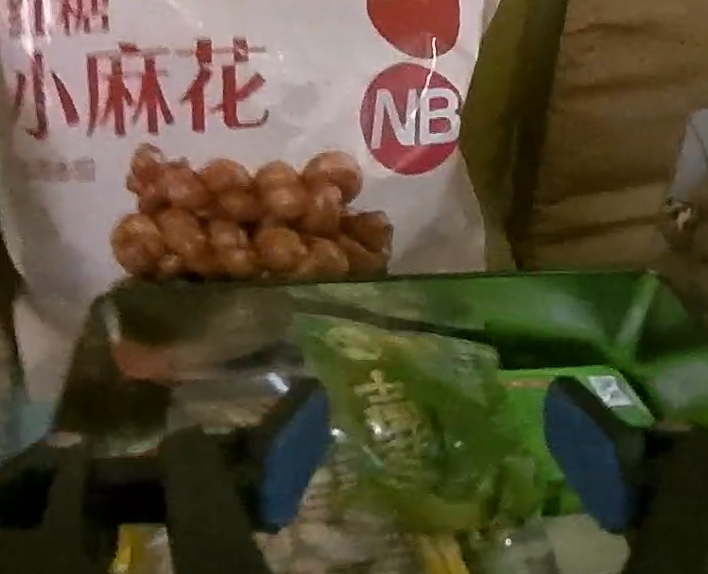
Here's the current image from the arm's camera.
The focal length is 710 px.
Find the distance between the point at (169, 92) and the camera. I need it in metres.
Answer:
0.232 metres
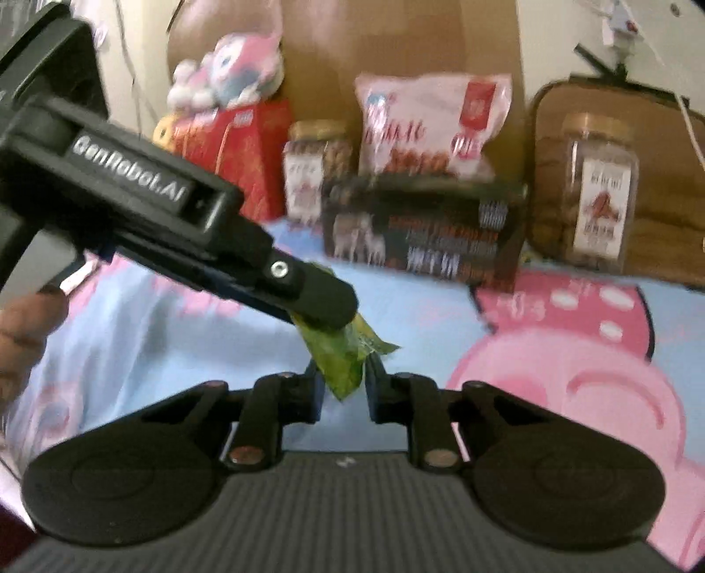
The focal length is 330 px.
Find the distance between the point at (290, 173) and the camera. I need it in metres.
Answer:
0.457 metres
